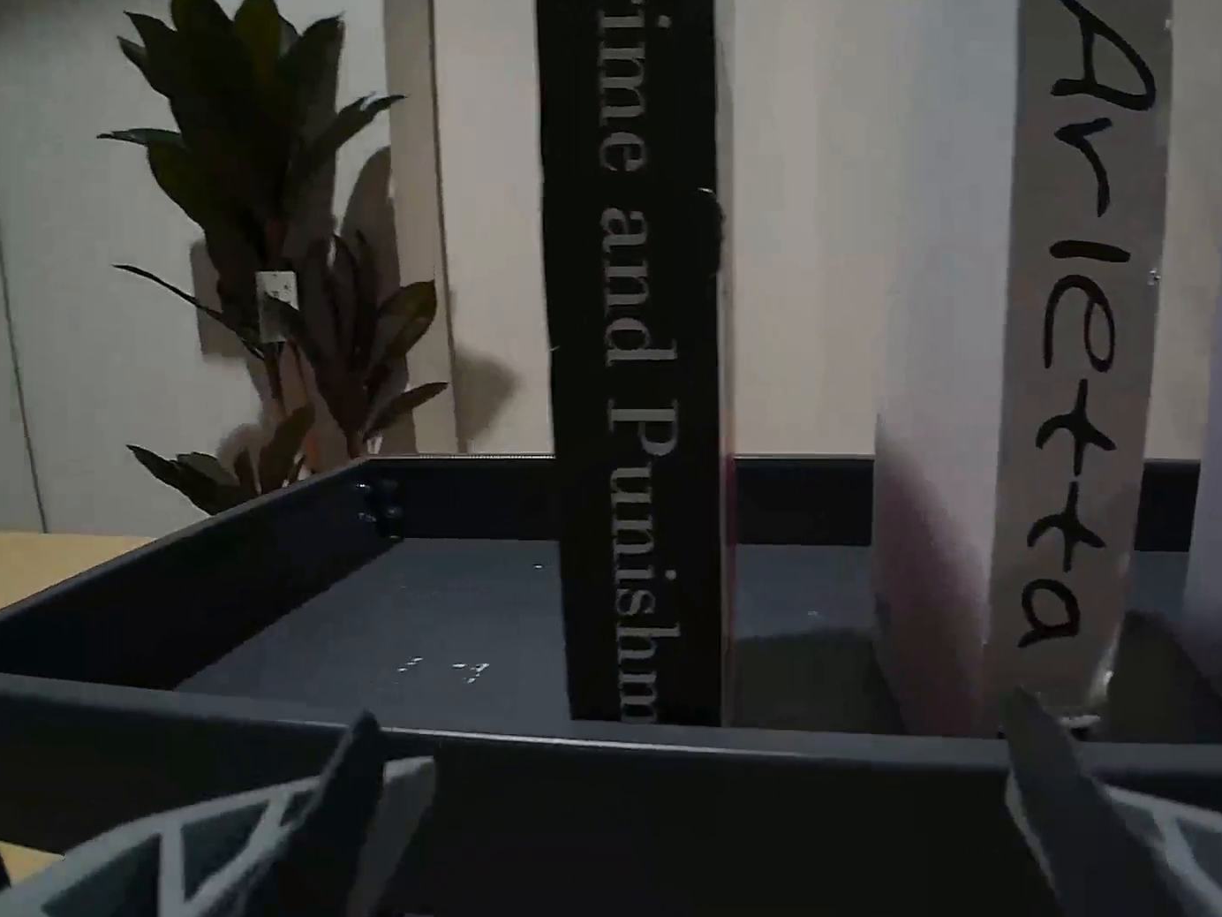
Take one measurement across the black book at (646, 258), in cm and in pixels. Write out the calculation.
Real span ~ 4.0 cm
Opposite edges: (545, 260), (722, 257)
Span in pixels = sqrt((722 - 545)**2 + (260 - 257)**2) = 177 px
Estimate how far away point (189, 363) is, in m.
1.932
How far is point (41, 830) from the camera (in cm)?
24.6
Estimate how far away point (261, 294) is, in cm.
147.7
